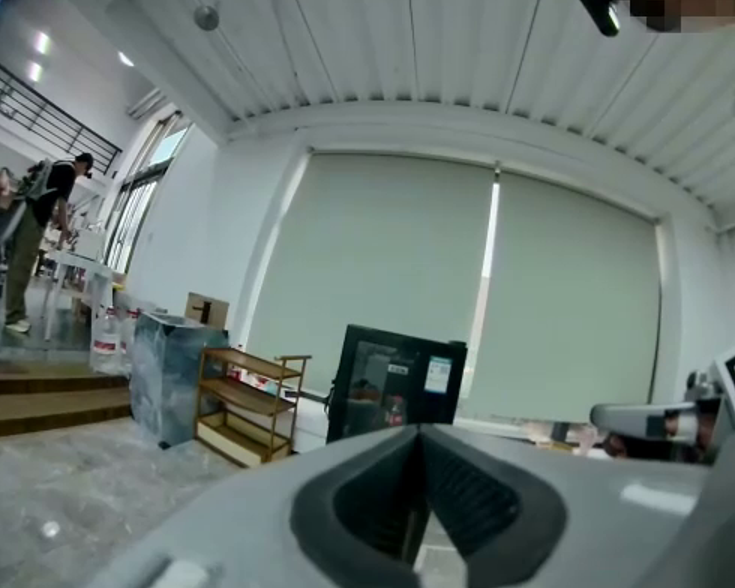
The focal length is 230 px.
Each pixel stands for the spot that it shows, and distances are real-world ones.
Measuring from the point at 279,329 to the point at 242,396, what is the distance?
0.63 metres

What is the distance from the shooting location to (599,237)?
135.1 cm

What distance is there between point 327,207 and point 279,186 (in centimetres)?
50.6

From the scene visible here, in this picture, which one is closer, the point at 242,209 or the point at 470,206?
the point at 470,206

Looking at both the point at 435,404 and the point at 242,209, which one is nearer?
the point at 435,404

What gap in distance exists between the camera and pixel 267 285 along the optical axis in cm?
203.1

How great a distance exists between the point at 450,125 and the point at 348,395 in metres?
2.18

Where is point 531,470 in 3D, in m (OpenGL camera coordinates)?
(0.050, -0.056, -0.047)

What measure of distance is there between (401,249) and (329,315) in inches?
30.85

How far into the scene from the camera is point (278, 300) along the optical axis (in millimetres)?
1972

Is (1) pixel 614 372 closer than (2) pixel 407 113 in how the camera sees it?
Yes

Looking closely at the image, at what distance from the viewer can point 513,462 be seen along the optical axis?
0.180 ft

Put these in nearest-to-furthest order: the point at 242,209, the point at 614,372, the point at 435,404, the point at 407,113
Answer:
the point at 435,404
the point at 614,372
the point at 407,113
the point at 242,209

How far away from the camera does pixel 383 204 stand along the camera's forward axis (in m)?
1.93

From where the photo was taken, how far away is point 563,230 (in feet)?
4.79

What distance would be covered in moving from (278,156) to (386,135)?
1073 millimetres

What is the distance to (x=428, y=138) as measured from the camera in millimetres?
1810

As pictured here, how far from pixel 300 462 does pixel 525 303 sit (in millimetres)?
1829

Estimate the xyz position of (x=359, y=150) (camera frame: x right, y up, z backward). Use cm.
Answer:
(-12.0, 142.9, -211.1)

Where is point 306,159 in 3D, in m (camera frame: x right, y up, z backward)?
(-0.669, 1.411, -2.253)

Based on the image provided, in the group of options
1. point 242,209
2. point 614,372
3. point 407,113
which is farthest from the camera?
point 242,209

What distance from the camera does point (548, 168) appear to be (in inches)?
59.46

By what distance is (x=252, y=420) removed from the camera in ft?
5.36
